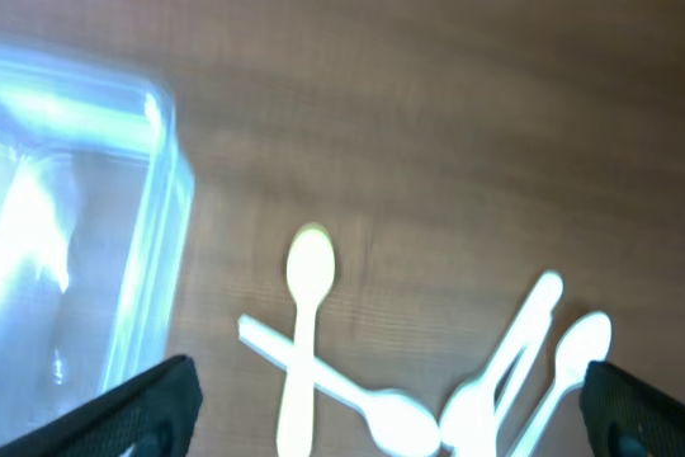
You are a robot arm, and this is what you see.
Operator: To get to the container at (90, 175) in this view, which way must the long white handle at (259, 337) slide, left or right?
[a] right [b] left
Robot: [b]
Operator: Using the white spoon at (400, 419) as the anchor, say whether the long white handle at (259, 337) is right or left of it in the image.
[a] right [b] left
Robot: [b]
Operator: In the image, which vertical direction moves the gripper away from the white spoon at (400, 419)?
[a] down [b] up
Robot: [b]
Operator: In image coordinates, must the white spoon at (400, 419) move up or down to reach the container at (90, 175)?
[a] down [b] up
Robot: [b]
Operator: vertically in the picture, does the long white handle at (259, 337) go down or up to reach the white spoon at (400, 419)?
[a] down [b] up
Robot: [a]
